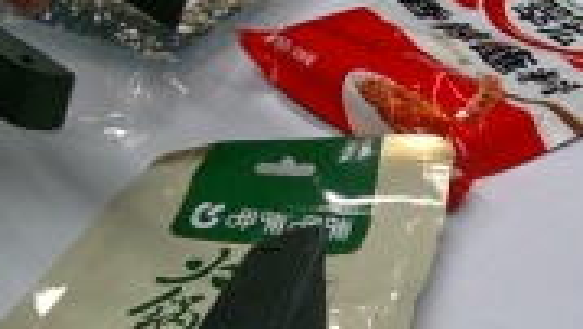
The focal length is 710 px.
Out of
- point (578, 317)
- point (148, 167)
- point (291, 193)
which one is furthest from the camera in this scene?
point (148, 167)

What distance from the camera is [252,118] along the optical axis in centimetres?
32.3

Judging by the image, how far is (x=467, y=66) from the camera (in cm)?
31.6

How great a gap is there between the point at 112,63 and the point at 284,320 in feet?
0.99

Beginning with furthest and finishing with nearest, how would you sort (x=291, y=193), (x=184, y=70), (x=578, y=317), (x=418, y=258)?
1. (x=184, y=70)
2. (x=291, y=193)
3. (x=418, y=258)
4. (x=578, y=317)

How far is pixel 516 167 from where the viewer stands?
0.27m

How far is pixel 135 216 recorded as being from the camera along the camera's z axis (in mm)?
280

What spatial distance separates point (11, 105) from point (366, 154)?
115 mm

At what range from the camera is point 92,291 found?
252mm

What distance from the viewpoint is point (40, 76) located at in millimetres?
206

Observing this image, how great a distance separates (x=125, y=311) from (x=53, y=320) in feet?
0.08

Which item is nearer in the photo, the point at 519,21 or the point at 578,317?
the point at 578,317

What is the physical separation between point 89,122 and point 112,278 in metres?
0.10

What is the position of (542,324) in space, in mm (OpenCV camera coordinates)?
(79, 50, 210)

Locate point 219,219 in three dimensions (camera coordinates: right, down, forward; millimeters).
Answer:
(-25, 21, 268)

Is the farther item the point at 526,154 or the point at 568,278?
the point at 526,154

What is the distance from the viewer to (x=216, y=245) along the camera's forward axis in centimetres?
25.8

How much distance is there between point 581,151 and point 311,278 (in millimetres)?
216

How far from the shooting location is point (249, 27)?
0.38 m

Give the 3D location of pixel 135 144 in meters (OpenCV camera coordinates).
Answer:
(-0.064, -0.007, 0.318)

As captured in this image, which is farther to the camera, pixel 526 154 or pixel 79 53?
pixel 79 53

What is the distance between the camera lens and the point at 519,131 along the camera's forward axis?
0.27m

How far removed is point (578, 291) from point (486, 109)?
0.09m
